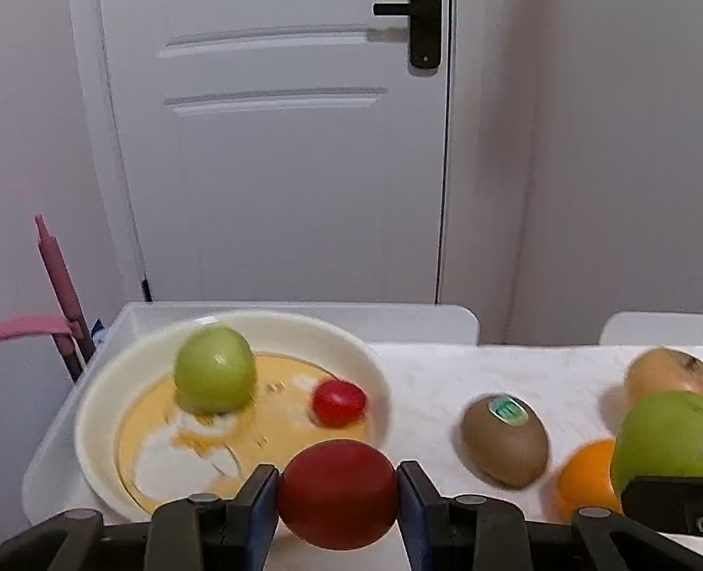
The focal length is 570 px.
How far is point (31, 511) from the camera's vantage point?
26.0 centimetres

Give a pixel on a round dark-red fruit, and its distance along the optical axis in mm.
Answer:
[336,494], 125 mm

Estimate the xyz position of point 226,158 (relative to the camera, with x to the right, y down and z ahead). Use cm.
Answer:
(-28.6, -29.7, 126.3)

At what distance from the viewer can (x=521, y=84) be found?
1.15 meters

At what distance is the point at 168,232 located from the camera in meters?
1.36

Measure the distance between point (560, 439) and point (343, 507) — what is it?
0.27m

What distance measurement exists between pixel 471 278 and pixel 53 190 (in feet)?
3.30

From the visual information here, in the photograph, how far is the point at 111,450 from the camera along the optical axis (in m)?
0.32

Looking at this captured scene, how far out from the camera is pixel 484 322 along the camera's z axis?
1477mm

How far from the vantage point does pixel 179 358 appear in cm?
34.5

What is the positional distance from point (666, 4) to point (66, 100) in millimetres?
1144

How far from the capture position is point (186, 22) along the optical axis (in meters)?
1.10

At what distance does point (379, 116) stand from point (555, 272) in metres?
0.50

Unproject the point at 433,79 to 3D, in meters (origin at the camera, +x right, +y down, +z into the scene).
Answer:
(0.176, -0.445, 1.152)

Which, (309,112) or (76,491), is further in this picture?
(309,112)

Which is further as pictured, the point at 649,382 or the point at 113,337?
the point at 113,337

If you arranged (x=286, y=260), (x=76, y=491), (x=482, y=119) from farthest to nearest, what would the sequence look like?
(x=286, y=260), (x=482, y=119), (x=76, y=491)

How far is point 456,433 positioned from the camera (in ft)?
1.16
